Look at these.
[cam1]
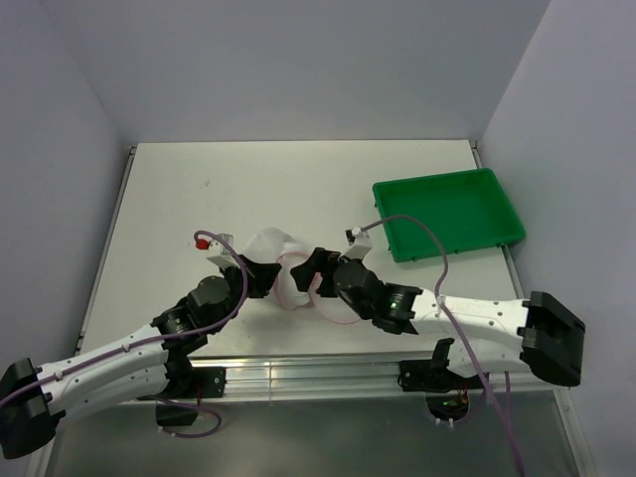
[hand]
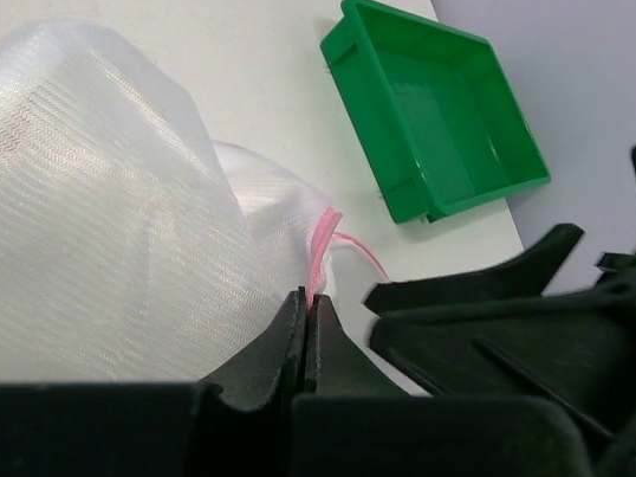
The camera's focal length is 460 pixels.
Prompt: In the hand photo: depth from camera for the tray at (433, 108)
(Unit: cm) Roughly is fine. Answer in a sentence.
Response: The tray at (433, 108) lies at roughly 65cm from the camera.

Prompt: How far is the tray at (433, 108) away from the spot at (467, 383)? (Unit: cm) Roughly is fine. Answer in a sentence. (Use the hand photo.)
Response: As the crow flies, the tray at (433, 108) to the spot at (467, 383) is 56cm.

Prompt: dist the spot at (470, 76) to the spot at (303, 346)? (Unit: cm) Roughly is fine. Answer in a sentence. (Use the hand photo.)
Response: The direct distance between the spot at (470, 76) and the spot at (303, 346) works out to 74cm.

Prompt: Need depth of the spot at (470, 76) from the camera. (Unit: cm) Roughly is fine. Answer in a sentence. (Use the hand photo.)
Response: By my estimate, the spot at (470, 76) is 74cm from the camera.

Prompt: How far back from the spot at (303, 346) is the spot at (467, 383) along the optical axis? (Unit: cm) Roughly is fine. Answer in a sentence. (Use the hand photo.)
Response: The spot at (467, 383) is more remote from the camera than the spot at (303, 346) by 4cm.

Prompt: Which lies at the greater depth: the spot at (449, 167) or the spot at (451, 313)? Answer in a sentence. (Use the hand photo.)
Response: Comparing the spot at (451, 313) and the spot at (449, 167), the more distant object is the spot at (449, 167).

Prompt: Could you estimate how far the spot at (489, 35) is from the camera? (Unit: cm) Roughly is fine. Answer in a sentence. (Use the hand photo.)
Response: The spot at (489, 35) appears at a camera distance of 77cm.

